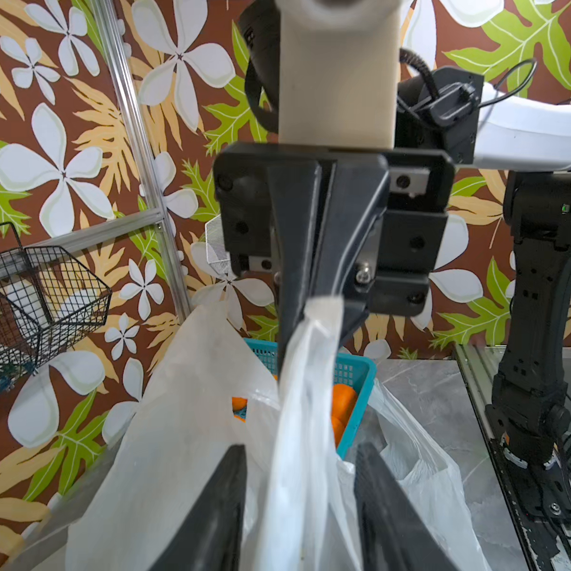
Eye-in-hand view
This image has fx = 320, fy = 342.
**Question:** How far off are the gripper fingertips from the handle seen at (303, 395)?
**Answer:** Approximately 32mm

